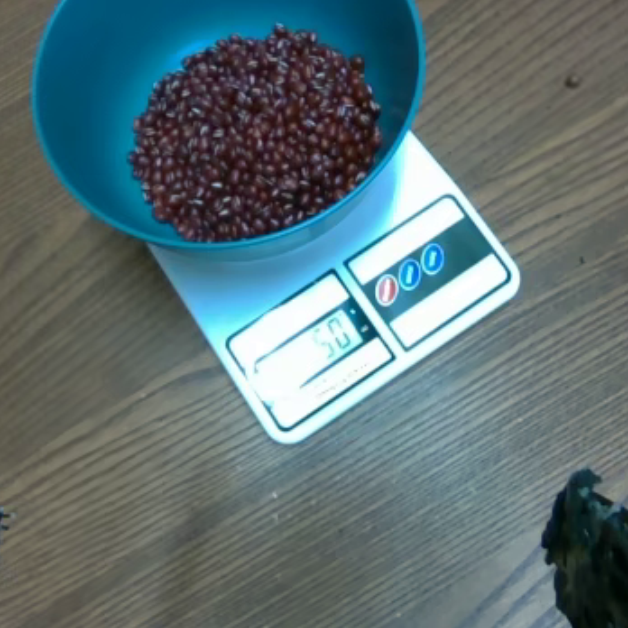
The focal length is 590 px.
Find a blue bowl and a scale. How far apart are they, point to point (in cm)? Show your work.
Blue bowl: at (127, 27), depth ≈ 29.3 cm
Scale: at (320, 316), depth ≈ 29.9 cm
Difference across the image ≈ 17.5 cm
Depth difference = 29.9 − 29.3 = 0.6 cm
Distance = √(difference across the image² + depth difference²) = √(17.5² + 0.6²) = 17.5 cm
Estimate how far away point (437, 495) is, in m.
0.29
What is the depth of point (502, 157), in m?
0.33
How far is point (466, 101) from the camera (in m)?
0.34
